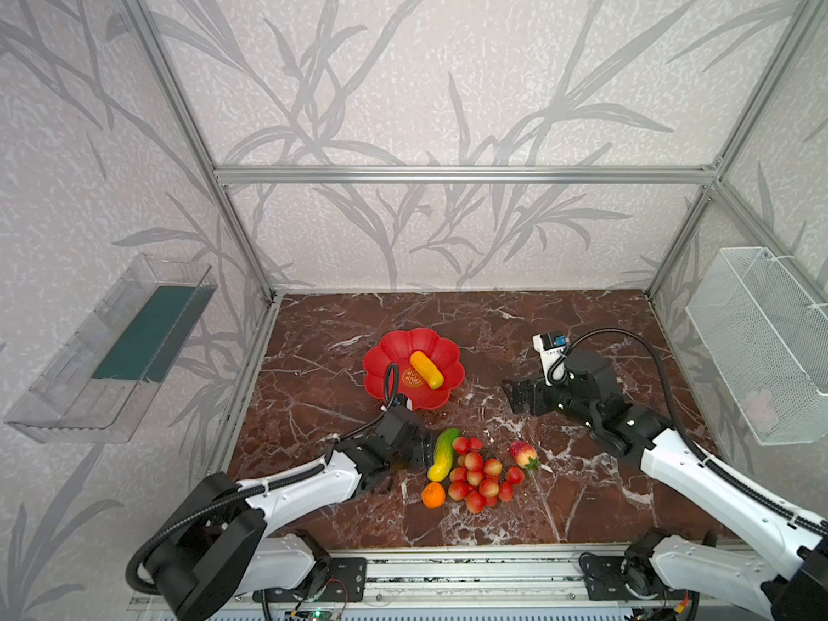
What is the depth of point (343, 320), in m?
1.172
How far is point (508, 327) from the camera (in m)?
1.157
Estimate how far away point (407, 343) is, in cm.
108.9
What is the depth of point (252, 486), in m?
0.475
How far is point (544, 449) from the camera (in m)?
0.922
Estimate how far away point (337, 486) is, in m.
0.575
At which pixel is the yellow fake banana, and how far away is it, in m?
(418, 360), 1.034 m
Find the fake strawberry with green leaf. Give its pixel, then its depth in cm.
(524, 455), 87.0 cm
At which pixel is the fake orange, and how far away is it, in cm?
(433, 495), 81.6 cm
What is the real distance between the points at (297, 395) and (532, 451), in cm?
58.4
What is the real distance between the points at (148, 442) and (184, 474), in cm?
15.8
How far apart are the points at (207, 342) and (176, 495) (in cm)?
35.0
